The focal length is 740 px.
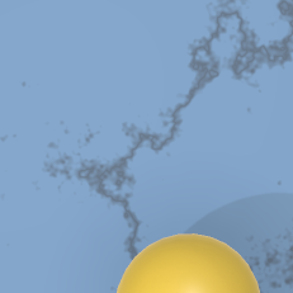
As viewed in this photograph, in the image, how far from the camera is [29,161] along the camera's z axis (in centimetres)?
31.5

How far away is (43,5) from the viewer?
1.031ft

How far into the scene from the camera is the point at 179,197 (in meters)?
0.31

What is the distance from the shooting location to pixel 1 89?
12.43 inches

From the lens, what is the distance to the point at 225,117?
1.020 feet
